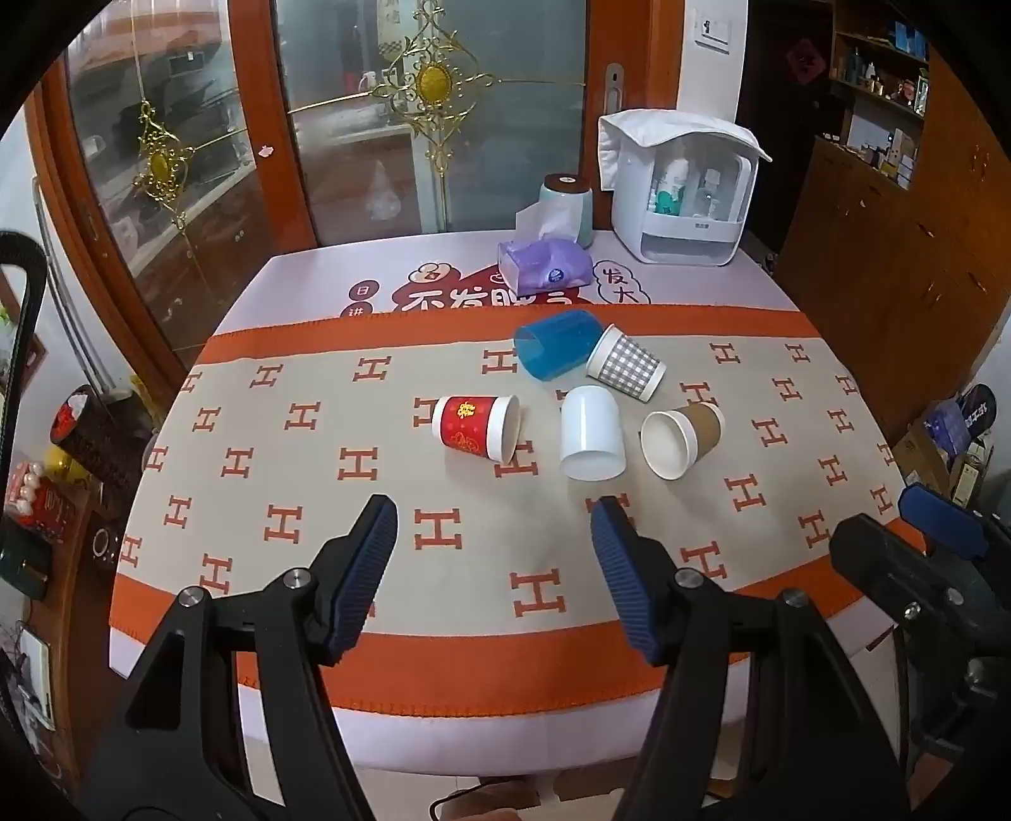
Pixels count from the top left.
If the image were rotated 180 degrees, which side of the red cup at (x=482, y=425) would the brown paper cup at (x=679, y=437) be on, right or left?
Left
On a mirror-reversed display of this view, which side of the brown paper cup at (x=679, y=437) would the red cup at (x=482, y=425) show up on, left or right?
Right
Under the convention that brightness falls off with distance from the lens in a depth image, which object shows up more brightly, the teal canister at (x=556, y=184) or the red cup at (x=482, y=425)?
The red cup
